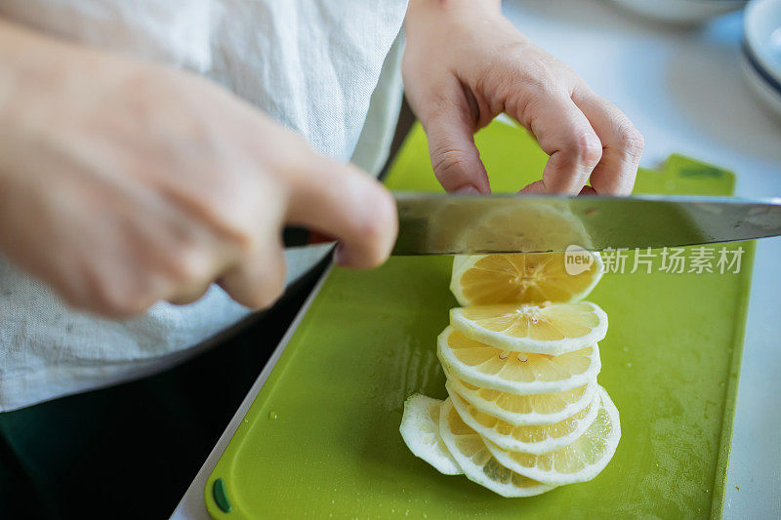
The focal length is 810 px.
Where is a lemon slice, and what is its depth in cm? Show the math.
Pixel: (515, 366)
Endpoints: (437, 354), (596, 376)
Span in pixels = √((596 − 437)² + (376 − 354)²) = 161 px
Physical span ≈ 6.0 cm
Depth = focal length × physical span / span in pixels = 810 × 6.0 / 161 = 30.2 cm
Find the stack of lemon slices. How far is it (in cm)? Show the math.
Pixel: (518, 378)
Endpoints: (505, 495), (532, 255)
Span in pixels = √((532 − 505)² + (495 − 255)²) = 242 px
Physical span ≈ 9.2 cm
Depth = focal length × physical span / span in pixels = 810 × 9.2 / 242 = 30.8 cm
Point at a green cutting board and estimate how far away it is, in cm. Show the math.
Pixel: (395, 360)
Endpoints: (235, 434), (743, 333)
Span in pixels = √((743 − 235)² + (434 − 333)²) = 518 px
Physical span ≈ 21.3 cm
Depth = focal length × physical span / span in pixels = 810 × 21.3 / 518 = 33.3 cm
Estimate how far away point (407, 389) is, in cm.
33.5
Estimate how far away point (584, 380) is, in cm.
30.1
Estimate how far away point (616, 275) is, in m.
0.38
